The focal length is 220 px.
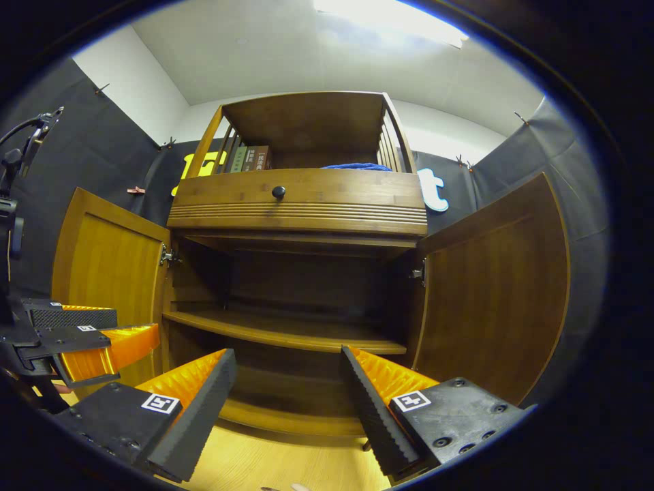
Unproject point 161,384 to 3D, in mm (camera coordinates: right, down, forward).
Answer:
(-78, 81, 64)

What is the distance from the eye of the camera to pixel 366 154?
851mm

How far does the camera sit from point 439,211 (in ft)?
3.256

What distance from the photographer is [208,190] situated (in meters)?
0.413

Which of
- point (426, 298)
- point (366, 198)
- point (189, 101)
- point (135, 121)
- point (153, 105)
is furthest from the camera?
point (189, 101)

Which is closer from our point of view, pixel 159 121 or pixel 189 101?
pixel 159 121

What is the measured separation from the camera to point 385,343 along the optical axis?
0.404m

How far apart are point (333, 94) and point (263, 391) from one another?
112.2 cm

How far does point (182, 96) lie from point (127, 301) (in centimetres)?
233.4

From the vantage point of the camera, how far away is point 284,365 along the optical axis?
0.667 meters

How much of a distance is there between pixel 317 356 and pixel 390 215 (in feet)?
1.957

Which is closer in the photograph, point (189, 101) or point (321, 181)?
point (321, 181)

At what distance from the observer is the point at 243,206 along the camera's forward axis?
1.302ft

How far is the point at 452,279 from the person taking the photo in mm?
269

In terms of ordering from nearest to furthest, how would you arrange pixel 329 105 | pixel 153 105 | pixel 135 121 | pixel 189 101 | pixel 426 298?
1. pixel 426 298
2. pixel 329 105
3. pixel 135 121
4. pixel 153 105
5. pixel 189 101

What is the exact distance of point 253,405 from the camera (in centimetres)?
44.9

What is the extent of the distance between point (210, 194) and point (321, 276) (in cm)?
45.1

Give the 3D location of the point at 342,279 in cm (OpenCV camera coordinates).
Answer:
(5.3, 12.7, 71.0)

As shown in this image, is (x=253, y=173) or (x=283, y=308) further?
(x=283, y=308)

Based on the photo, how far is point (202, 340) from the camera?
0.527m

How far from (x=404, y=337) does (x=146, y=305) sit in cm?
52.9

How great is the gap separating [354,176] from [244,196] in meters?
0.222

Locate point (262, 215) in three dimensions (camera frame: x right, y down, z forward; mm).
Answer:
(-118, -65, 390)
